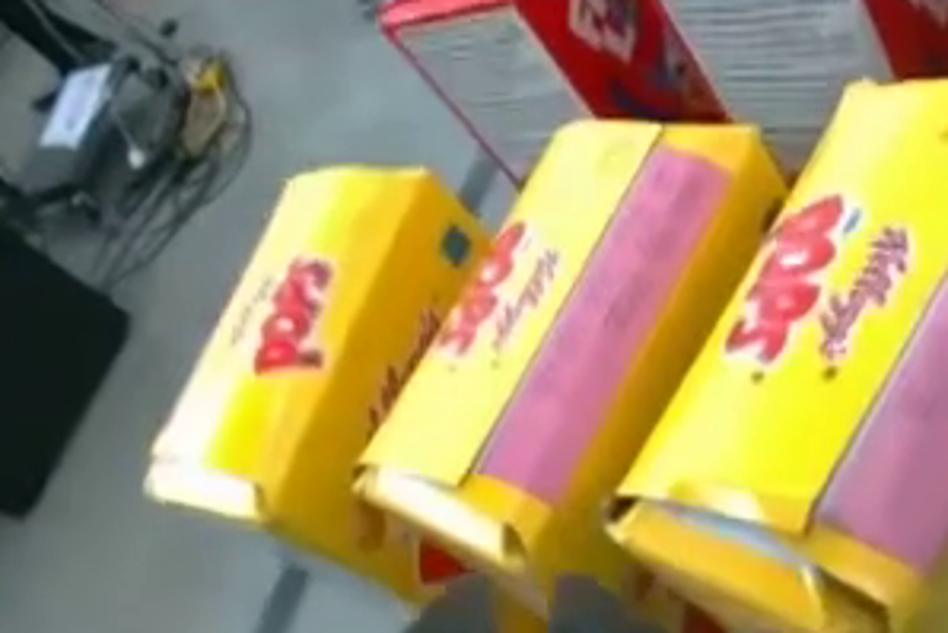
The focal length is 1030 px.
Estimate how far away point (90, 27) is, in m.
3.249
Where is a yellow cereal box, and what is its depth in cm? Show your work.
Location: (373, 243)
Edge pixels: (295, 541), (437, 183)
Size in the image = √((437 - 295)² + (541 - 183)²) = 385 px
True size ≈ 7.2 cm
Depth = focal length · true size / size in the image = 1030 · 7.2 / 385 = 19.3 cm
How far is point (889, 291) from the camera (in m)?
0.114
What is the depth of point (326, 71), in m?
2.593
